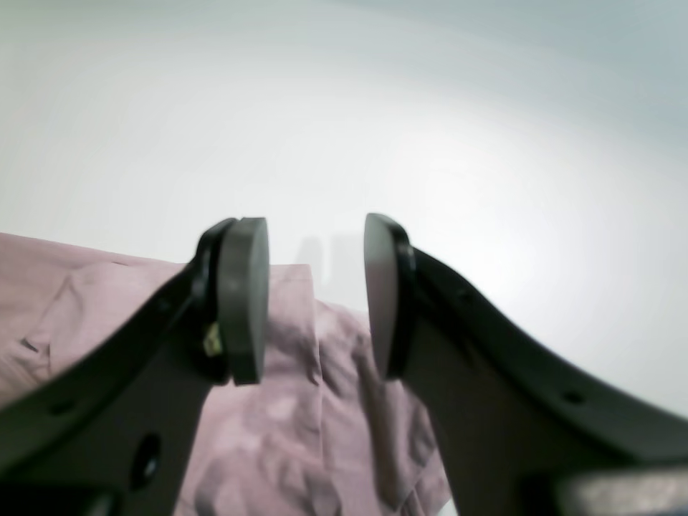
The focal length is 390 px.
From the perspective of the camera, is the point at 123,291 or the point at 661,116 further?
the point at 661,116

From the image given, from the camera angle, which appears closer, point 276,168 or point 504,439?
point 504,439

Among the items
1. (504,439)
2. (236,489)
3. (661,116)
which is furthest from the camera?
(661,116)

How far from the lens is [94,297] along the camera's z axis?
250mm

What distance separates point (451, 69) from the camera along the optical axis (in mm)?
335

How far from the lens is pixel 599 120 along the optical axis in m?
0.344

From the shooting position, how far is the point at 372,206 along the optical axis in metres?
0.299

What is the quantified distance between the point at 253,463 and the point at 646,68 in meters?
0.458

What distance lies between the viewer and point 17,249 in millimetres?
256

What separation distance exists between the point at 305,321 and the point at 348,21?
258 millimetres

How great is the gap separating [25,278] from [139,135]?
131mm

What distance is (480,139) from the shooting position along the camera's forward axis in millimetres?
322

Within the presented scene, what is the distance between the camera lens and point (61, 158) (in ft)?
0.914

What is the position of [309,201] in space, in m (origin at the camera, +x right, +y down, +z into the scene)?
(-0.027, -0.043, 0.296)

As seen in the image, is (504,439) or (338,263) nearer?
(504,439)

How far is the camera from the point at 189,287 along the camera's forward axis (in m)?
0.081

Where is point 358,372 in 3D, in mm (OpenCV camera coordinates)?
(9, 74, 257)

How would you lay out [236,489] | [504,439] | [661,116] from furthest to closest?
[661,116]
[236,489]
[504,439]

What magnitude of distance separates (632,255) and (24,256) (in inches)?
17.57

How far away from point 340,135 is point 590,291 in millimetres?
220

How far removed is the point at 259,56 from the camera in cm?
32.1

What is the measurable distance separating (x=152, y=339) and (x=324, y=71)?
308 mm

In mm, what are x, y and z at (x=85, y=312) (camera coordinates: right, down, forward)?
(-171, 36, 246)
